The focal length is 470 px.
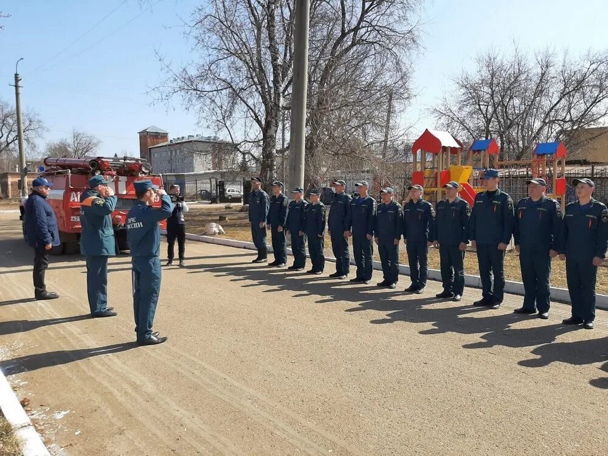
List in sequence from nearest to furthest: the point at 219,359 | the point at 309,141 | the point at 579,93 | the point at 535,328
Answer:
the point at 219,359 → the point at 535,328 → the point at 309,141 → the point at 579,93

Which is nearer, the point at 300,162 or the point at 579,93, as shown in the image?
the point at 300,162

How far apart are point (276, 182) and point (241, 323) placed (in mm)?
4992

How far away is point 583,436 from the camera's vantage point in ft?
11.0

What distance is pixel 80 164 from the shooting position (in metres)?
11.9

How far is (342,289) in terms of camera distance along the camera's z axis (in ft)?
26.8

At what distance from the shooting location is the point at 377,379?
171 inches

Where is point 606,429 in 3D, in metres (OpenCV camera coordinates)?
(2.19, 1.46, 3.44)

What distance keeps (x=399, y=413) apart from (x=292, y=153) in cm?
947

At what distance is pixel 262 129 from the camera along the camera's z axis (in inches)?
747

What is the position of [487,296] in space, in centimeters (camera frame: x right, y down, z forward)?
(267, 100, 691)

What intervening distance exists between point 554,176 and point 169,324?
53.3 feet

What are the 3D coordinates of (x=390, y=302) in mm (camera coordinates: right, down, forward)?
(1308, 1125, 7168)

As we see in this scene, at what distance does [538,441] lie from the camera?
329 centimetres

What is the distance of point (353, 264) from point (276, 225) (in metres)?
2.01

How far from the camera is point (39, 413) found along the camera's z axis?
3.79 m

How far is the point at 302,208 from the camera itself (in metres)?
10.0

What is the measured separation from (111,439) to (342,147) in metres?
16.6

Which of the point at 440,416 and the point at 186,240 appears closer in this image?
the point at 440,416

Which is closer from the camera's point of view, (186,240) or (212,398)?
(212,398)

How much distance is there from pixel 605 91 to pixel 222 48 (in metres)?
27.6

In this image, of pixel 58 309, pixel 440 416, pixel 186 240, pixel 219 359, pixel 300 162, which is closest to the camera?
pixel 440 416

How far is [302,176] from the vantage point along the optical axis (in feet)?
40.8
